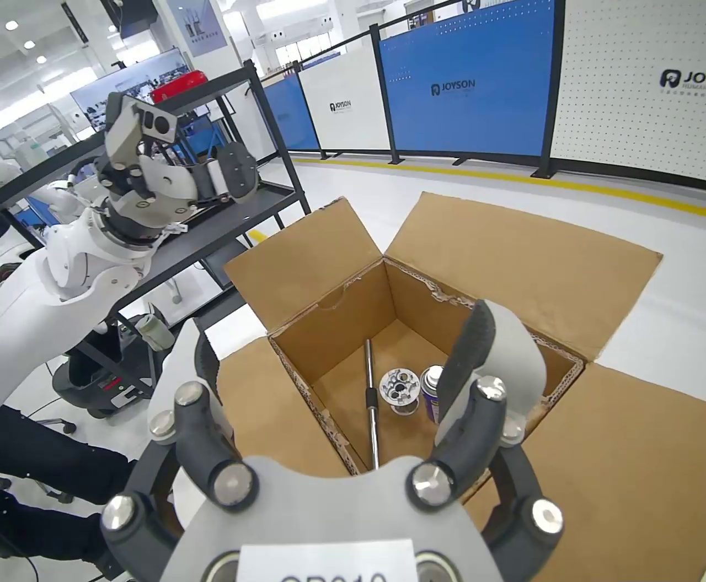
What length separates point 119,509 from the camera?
6.4 cm

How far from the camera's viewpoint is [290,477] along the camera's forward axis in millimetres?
64

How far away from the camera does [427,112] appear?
226.6cm

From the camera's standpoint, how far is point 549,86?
1.504 metres

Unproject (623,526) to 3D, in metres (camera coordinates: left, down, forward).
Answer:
(-0.169, 0.136, 0.142)

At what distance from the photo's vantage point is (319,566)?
5.4 centimetres

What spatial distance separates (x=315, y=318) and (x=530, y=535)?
38.4 centimetres

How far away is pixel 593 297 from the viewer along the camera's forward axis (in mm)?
245

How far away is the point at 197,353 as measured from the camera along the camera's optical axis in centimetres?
9.9

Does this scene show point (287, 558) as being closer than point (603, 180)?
Yes

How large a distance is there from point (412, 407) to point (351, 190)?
98.98 inches

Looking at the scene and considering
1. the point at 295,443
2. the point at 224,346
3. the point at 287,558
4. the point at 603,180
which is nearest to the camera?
the point at 287,558

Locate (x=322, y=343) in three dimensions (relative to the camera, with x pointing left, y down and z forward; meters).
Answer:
(0.040, 0.081, 0.465)

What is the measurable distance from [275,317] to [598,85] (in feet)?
7.247

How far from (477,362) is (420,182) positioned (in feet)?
8.266

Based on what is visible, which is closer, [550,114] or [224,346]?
[224,346]

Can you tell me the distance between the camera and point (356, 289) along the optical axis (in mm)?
454
